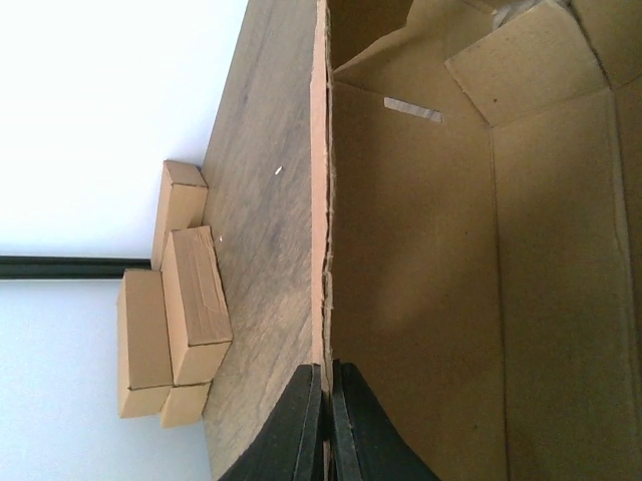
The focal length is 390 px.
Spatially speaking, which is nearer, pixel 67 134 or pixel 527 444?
pixel 527 444

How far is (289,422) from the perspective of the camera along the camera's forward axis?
65 millimetres

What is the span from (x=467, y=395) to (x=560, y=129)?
107mm

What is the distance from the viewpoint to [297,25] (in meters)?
0.35

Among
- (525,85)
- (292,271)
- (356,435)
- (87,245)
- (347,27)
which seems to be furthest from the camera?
(87,245)

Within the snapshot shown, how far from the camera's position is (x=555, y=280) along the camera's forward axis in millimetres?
145

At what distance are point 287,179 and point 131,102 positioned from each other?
32.3 cm

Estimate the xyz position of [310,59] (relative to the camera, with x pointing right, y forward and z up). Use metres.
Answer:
(-0.012, 0.327, 0.154)

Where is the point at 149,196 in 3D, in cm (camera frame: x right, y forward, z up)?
(-29.4, 65.7, 7.9)

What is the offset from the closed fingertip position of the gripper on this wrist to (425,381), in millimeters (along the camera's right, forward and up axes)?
(35, 42, -14)

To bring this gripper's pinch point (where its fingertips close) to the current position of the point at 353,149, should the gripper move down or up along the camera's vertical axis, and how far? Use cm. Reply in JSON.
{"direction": "up", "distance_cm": 6.7}

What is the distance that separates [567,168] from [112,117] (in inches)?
22.53

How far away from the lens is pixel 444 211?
0.496 feet

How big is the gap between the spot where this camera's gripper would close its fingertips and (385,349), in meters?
0.04

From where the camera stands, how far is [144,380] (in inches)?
18.85

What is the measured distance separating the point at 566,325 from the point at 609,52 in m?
0.10

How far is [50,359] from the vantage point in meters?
0.58

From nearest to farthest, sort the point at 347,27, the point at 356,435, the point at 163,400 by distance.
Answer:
the point at 356,435, the point at 347,27, the point at 163,400

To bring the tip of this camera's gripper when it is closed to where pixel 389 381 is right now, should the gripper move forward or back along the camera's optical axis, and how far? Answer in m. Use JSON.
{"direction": "forward", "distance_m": 0.036}

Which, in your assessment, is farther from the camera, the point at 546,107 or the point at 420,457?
the point at 546,107

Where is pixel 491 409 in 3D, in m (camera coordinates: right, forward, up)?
(0.064, 0.150, -0.064)

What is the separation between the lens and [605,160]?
5.34 inches

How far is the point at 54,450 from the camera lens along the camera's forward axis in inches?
20.03

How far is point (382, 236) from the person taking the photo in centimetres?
13.8

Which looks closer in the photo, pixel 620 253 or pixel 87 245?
pixel 620 253

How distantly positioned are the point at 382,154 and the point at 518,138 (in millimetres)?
63

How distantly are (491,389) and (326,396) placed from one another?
101 millimetres
